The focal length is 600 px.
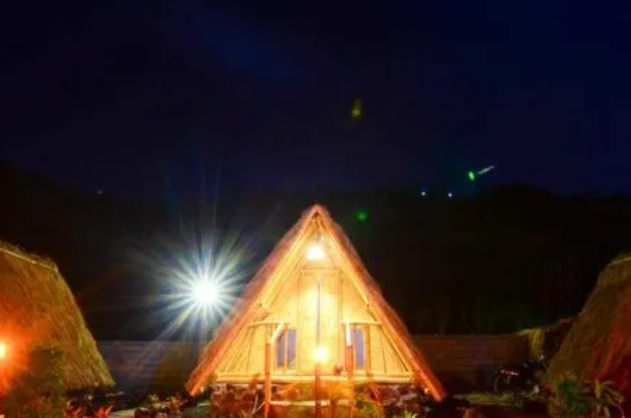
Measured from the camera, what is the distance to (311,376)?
1048 centimetres

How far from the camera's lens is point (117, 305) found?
28.8 m

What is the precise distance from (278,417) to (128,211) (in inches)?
1350

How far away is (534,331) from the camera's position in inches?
685

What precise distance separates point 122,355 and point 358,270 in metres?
10.6

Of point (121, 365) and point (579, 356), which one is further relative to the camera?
point (121, 365)

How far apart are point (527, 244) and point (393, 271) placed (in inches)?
361

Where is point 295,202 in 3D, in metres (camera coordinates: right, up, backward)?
(-1.47, 0.40, -44.98)

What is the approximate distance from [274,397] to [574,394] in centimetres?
644

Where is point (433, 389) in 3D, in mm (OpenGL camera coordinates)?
(1956, -2976, -9623)

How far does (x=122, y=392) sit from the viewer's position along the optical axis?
17.2 m

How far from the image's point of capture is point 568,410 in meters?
5.06

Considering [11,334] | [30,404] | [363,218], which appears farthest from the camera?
[363,218]

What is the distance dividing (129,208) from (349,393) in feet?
117

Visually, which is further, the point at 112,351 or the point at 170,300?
the point at 170,300

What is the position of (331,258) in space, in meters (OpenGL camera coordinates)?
(0.31, -0.94, -11.06)

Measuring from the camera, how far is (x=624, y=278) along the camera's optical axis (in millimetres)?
13234

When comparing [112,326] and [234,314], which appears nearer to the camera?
[234,314]

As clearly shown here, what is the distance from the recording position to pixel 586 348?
11.5 metres

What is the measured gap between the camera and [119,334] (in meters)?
24.5

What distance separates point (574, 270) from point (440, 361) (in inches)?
565

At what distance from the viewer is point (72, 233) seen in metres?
37.4

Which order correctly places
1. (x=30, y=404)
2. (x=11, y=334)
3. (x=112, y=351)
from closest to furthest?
1. (x=30, y=404)
2. (x=11, y=334)
3. (x=112, y=351)
